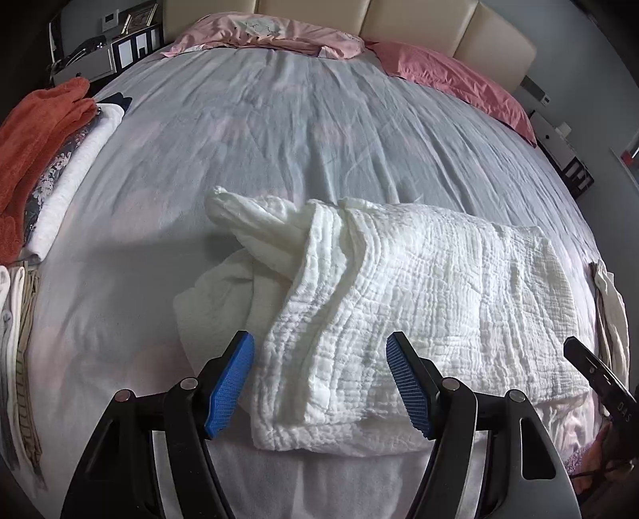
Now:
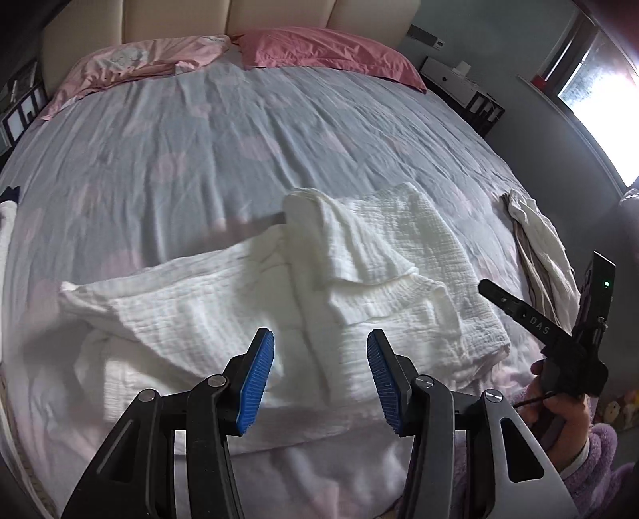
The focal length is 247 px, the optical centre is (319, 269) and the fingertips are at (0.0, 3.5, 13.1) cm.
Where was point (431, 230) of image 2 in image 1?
[555, 273]
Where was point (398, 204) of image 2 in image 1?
[535, 243]
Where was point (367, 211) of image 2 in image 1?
[517, 241]
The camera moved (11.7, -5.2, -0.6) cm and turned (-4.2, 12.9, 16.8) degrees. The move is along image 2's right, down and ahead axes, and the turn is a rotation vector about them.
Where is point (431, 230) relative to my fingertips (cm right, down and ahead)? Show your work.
In image 1: (555, 273)
Lens distortion: too large to triangulate
Depth ≈ 30.4 cm
Right of the camera ≈ 15.0 cm
Down from the camera ≈ -5.3 cm
Offset = (right, down, depth) - fingertips = (15.0, -5.3, 30.4) - (0.0, 3.5, 13.1) = (15.0, -8.8, 17.3) cm
Between the fingers? no
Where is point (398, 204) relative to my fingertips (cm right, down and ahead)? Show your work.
In image 1: (535, 243)
Lens distortion: too large to triangulate
Depth ≈ 31.5 cm
Right of the camera ≈ 10.7 cm
Down from the camera ≈ -8.9 cm
Offset = (right, down, depth) - fingertips = (10.7, -8.9, 31.5) - (0.0, 3.5, 13.1) = (10.7, -12.4, 18.4) cm
Between the fingers? no
